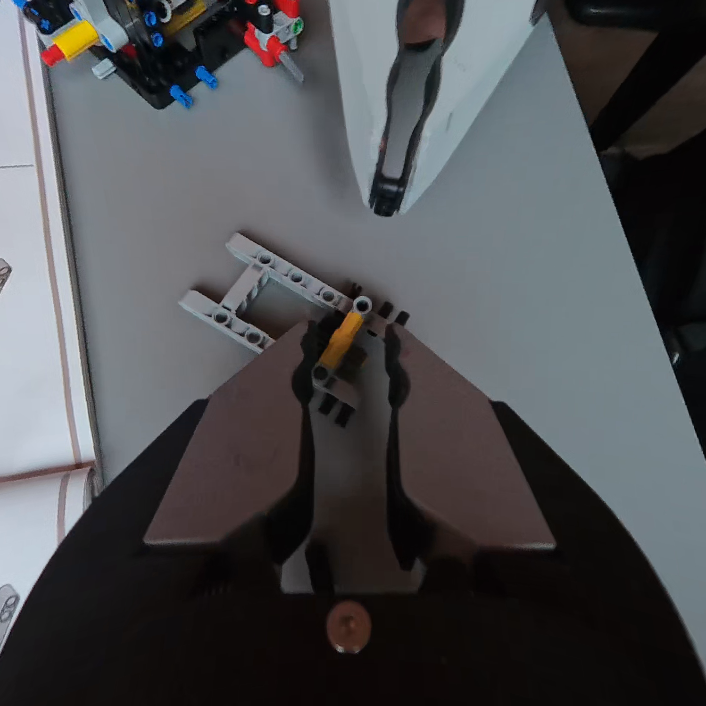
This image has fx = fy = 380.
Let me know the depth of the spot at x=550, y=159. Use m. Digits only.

0.220

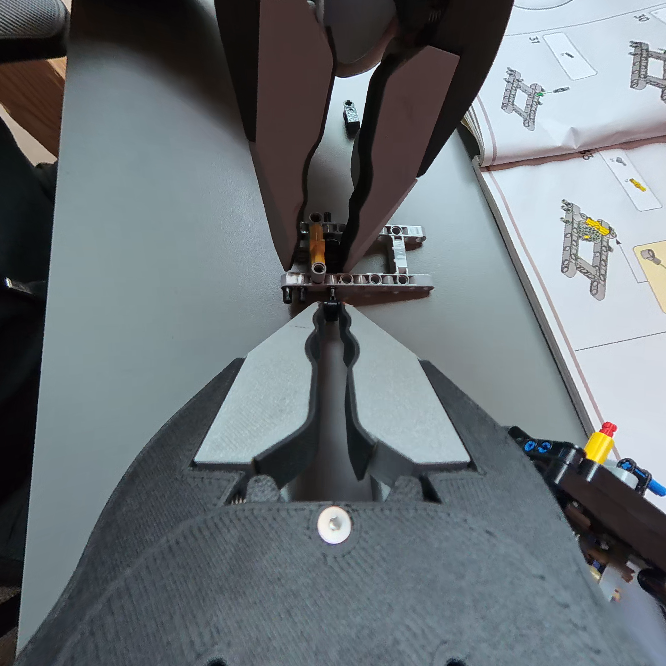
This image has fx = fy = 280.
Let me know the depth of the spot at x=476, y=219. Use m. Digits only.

0.178

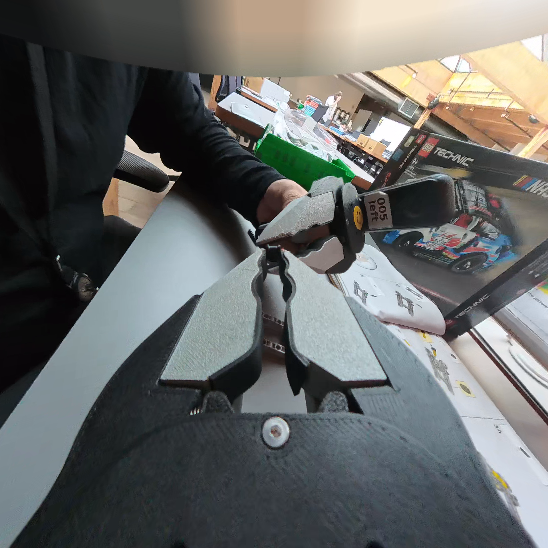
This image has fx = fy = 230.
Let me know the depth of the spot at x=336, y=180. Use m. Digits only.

0.223

